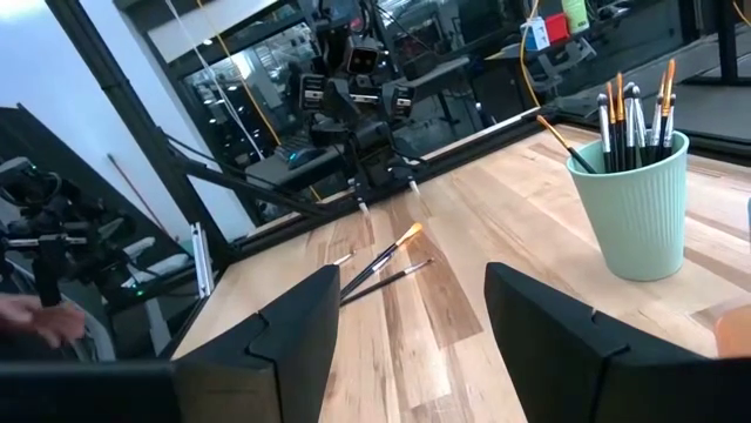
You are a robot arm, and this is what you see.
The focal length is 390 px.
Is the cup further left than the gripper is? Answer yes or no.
no
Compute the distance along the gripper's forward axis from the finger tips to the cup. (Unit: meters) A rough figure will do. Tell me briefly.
Roughly 0.17 metres ahead of the tips.
